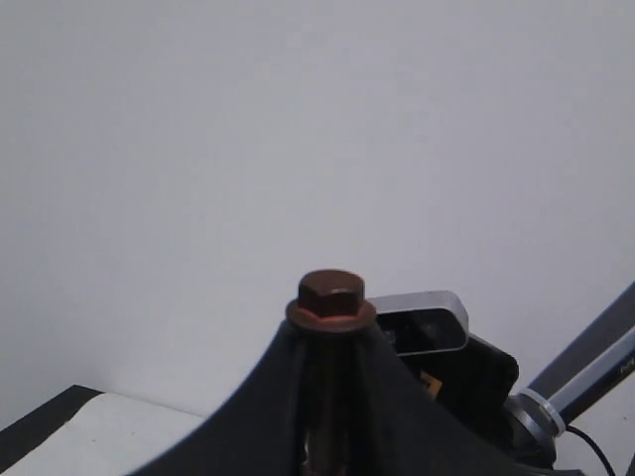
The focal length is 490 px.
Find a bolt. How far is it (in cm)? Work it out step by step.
Location: (329, 293)
Edge pixels: (298, 294), (363, 294)
Size in pixels = 363 - 298 = 65 px
Real size ~ 1.4 cm
Depth = focal length * real size / size in pixels = 490 * 1.4 / 65 = 10.6 cm
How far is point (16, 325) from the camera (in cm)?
80.4
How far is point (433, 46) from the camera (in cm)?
58.1
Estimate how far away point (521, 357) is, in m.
0.651
